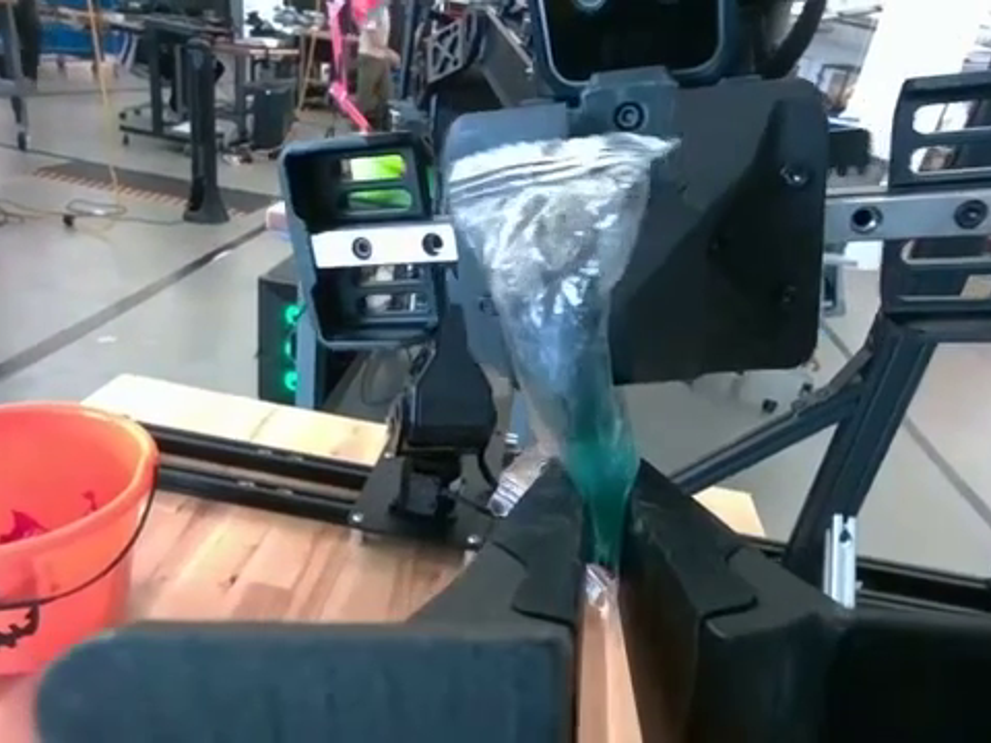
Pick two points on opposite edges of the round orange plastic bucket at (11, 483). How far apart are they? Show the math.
True size ≈ 18.4 cm
Edges: (15, 405), (15, 671)
Apparent size = 671 - 405 = 266 px
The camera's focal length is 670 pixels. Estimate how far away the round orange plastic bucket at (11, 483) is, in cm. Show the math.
Depth = focal length · true size / apparent size = 670 · 18.4 / 266 = 46.3 cm
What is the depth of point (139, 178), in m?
4.412
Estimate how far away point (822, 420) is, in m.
0.545
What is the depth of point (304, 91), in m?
5.058
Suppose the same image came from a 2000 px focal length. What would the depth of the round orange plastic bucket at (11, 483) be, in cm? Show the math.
Depth = focal length · true size / apparent size = 2000 · 18.4 / 266 = 138.3 cm
